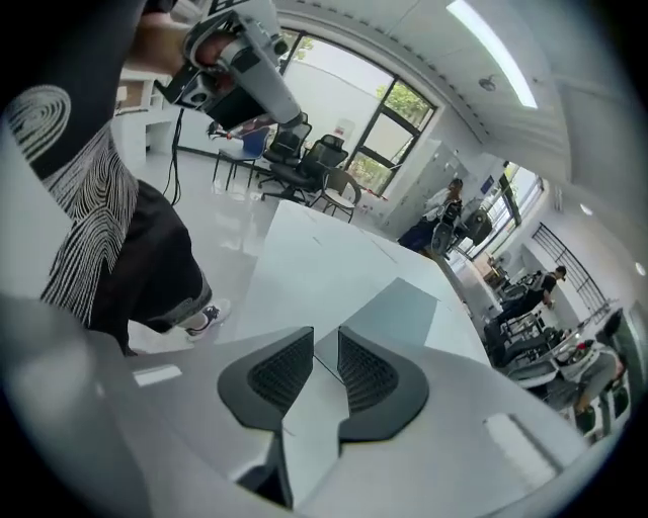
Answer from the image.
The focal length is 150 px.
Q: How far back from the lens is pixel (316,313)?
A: 0.21 meters
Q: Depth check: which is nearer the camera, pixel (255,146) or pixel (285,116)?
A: pixel (285,116)
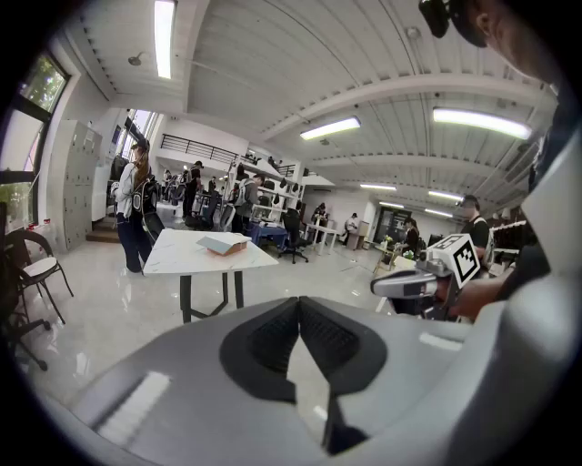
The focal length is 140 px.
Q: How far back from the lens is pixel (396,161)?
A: 2.61 meters
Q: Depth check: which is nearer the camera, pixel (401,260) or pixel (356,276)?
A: pixel (401,260)
